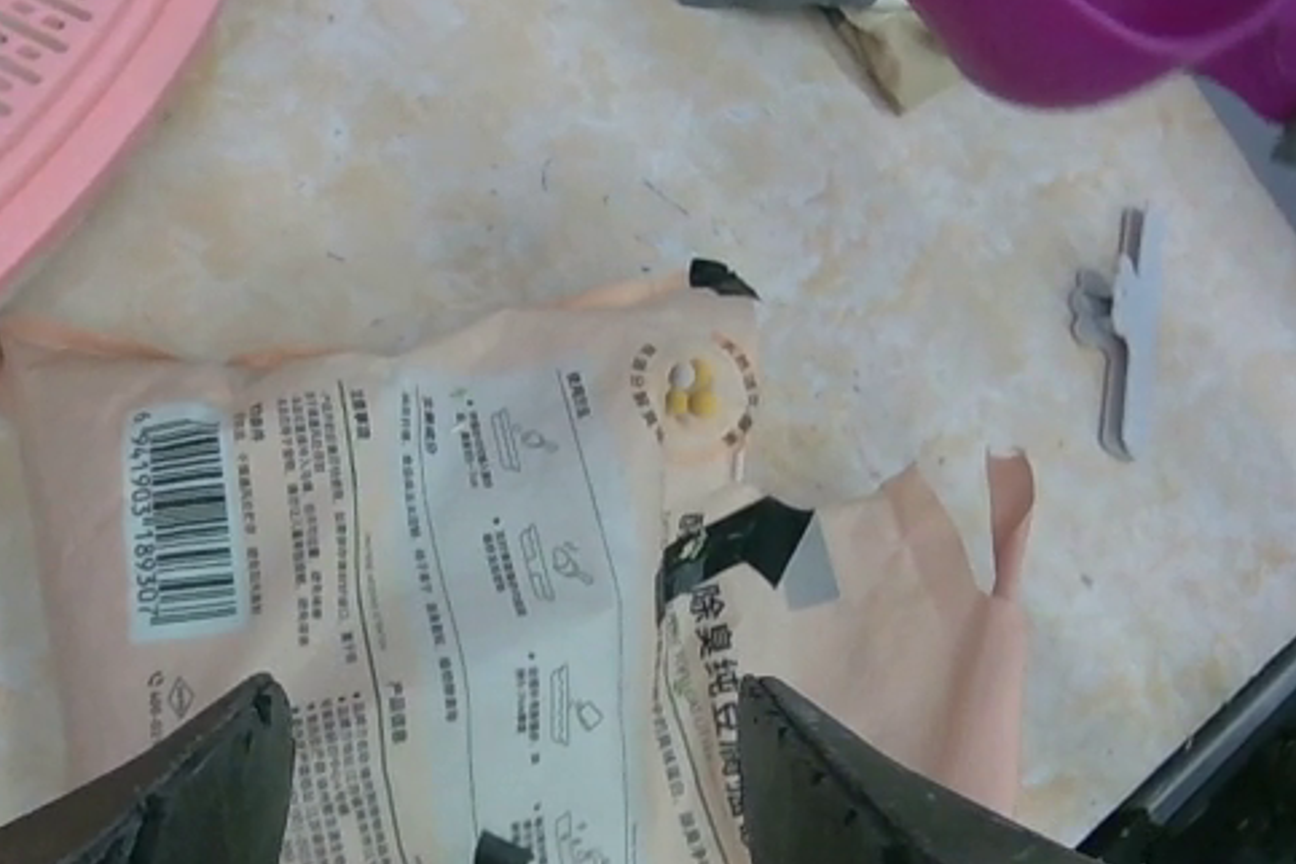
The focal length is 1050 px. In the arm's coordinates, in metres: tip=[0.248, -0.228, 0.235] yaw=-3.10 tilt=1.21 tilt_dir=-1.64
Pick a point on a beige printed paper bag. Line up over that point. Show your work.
Beige printed paper bag: at (444, 650)
Where the gripper would land: (365, 805)
Gap right in the picture ≈ 0.019 m
Gap up in the picture ≈ 0.042 m
Picture right, in the arm's axes = (cos(yaw), sin(yaw)) = (cos(-3.10), sin(-3.10)) = (-0.999, -0.042)
Picture up, in the arm's axes = (-sin(yaw), cos(yaw)) = (0.042, -0.999)
Move = gap right × picture right + gap up × picture up = 0.019 × (-0.999, -0.042) + 0.042 × (0.042, -0.999) = (-0.017, -0.043) m
New position = tip + move = (0.248, -0.228) + (-0.017, -0.043) = (0.231, -0.271) m
Distance to move = √((-0.017)² + (-0.043)²) = 0.046 m
Lined up already (within 0.02 m)? 0.046 ≥ 0.02, so no
